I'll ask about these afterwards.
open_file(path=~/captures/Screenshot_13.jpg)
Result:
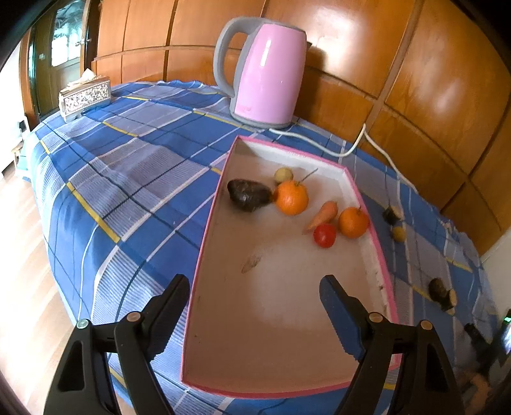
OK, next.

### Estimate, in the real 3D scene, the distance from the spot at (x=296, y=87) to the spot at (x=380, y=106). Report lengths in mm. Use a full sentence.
A straight line from the spot at (x=296, y=87) to the spot at (x=380, y=106) would be 258 mm long.

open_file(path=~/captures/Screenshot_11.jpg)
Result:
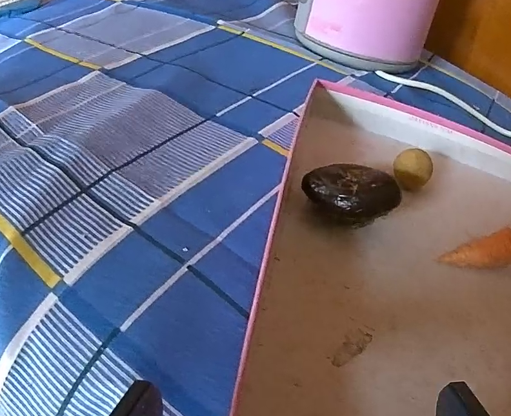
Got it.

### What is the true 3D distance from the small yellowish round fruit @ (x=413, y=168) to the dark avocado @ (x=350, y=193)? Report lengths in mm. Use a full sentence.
The dark avocado @ (x=350, y=193) lies at a distance from the small yellowish round fruit @ (x=413, y=168) of about 71 mm.

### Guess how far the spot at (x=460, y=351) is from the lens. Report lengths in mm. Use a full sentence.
The distance between the lens and the spot at (x=460, y=351) is 163 mm.

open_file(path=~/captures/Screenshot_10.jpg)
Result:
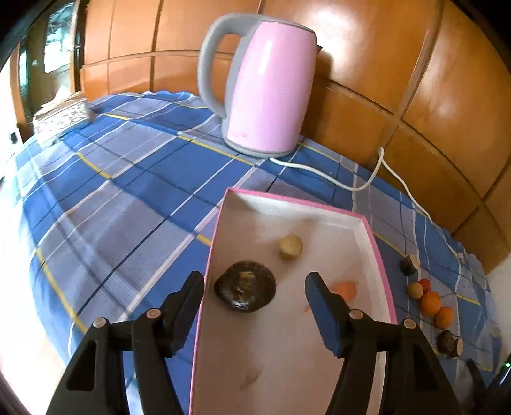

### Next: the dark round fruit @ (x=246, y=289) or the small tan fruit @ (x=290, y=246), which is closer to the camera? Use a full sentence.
In the comparison between the dark round fruit @ (x=246, y=289) and the small tan fruit @ (x=290, y=246), the closer to the camera is the dark round fruit.

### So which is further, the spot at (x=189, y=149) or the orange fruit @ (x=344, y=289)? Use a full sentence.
Of the spot at (x=189, y=149) and the orange fruit @ (x=344, y=289), the camera is farther from the spot at (x=189, y=149).

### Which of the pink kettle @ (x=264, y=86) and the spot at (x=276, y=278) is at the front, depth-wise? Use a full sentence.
The nearer to the camera, of the pink kettle @ (x=264, y=86) and the spot at (x=276, y=278), is the spot at (x=276, y=278).

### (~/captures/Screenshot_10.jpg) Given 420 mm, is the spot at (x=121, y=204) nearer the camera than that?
Yes.

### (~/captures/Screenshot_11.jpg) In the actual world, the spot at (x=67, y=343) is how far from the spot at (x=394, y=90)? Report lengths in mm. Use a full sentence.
The 3D distance between the spot at (x=67, y=343) and the spot at (x=394, y=90) comes to 349 mm.

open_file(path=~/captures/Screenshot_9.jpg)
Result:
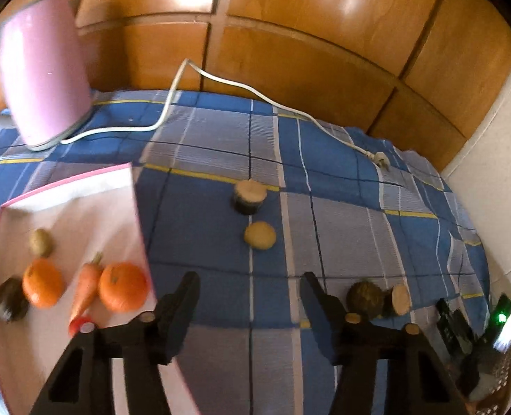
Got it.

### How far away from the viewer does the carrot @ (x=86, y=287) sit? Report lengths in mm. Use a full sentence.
Seen from the camera, the carrot @ (x=86, y=287) lies at a depth of 119 mm.

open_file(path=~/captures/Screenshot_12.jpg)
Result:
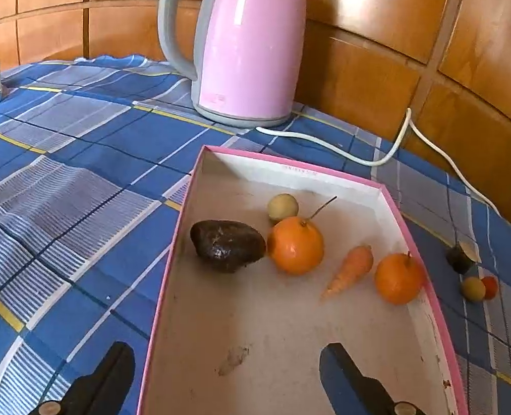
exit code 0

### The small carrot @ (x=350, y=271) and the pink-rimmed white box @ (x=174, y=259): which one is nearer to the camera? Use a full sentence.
Of the small carrot @ (x=350, y=271) and the pink-rimmed white box @ (x=174, y=259), the shallower in depth is the pink-rimmed white box.

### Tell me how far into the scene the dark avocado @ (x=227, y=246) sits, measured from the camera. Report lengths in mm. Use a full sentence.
The dark avocado @ (x=227, y=246) appears at a camera distance of 195 mm.

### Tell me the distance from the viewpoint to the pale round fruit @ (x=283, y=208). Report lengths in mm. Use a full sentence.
The distance from the camera to the pale round fruit @ (x=283, y=208) is 252 mm.

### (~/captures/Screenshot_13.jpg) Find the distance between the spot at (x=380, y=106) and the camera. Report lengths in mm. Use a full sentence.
The camera is separated from the spot at (x=380, y=106) by 381 mm.

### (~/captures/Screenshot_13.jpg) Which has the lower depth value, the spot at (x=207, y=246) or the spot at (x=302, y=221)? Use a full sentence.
In the depth comparison of the spot at (x=207, y=246) and the spot at (x=302, y=221), the closer one is the spot at (x=207, y=246).

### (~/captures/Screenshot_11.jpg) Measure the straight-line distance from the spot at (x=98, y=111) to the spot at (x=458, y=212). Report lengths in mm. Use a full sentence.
Measured in 3D, the distance from the spot at (x=98, y=111) to the spot at (x=458, y=212) is 262 mm.

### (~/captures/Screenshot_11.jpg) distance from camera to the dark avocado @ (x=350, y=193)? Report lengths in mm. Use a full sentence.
The camera is separated from the dark avocado @ (x=350, y=193) by 189 mm.

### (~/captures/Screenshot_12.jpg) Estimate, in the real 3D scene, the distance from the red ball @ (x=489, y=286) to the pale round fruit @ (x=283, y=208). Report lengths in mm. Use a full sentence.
In the real scene, the red ball @ (x=489, y=286) and the pale round fruit @ (x=283, y=208) are separated by 251 mm, point to point.

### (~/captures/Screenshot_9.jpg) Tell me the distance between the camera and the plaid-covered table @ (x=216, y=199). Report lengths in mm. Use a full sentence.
From where the picture was taken, the plaid-covered table @ (x=216, y=199) is about 229 mm away.

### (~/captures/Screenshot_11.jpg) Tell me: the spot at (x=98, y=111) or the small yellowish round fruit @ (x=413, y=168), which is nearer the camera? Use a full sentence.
Measured from the camera, the closer of the spot at (x=98, y=111) and the small yellowish round fruit @ (x=413, y=168) is the small yellowish round fruit @ (x=413, y=168).

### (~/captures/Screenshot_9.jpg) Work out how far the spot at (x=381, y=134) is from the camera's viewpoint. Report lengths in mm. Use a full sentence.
Measured from the camera, the spot at (x=381, y=134) is 453 mm away.

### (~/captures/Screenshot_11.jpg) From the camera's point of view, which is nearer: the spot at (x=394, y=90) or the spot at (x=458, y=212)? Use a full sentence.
Comparing how far the spot at (x=394, y=90) and the spot at (x=458, y=212) are from the camera, the nearer is the spot at (x=458, y=212).

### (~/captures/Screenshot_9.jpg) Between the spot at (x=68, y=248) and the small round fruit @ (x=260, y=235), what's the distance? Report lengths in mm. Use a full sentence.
The small round fruit @ (x=260, y=235) lies at a distance from the spot at (x=68, y=248) of about 192 mm.

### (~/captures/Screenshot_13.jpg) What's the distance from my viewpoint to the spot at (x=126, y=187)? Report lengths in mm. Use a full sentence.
Measured from the camera, the spot at (x=126, y=187) is 206 mm away.

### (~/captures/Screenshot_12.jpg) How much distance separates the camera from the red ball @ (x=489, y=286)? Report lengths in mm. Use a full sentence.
The estimated depth of the red ball @ (x=489, y=286) from the camera is 263 mm.

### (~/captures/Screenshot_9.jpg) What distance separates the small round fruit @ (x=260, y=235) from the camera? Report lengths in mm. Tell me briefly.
The depth of the small round fruit @ (x=260, y=235) is 196 mm.

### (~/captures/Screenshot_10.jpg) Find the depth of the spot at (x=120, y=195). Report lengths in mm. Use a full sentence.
The spot at (x=120, y=195) lies at roughly 220 mm from the camera.

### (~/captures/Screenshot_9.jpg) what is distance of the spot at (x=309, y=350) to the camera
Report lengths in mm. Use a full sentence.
Looking through the camera, the spot at (x=309, y=350) is about 155 mm away.

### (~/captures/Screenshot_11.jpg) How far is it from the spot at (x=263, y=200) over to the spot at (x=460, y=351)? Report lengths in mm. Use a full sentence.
The spot at (x=263, y=200) and the spot at (x=460, y=351) are 130 mm apart.

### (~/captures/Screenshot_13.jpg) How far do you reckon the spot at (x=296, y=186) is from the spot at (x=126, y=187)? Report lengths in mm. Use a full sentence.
The 3D distance between the spot at (x=296, y=186) and the spot at (x=126, y=187) comes to 208 mm.

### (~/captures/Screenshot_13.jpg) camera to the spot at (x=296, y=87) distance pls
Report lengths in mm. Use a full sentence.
Looking through the camera, the spot at (x=296, y=87) is about 340 mm away.

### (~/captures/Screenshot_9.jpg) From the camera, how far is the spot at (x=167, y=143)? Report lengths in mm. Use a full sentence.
The camera is separated from the spot at (x=167, y=143) by 258 mm.

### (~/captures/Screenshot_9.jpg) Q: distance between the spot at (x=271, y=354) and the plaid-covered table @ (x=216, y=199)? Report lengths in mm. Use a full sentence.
The direct distance between the spot at (x=271, y=354) and the plaid-covered table @ (x=216, y=199) works out to 164 mm.

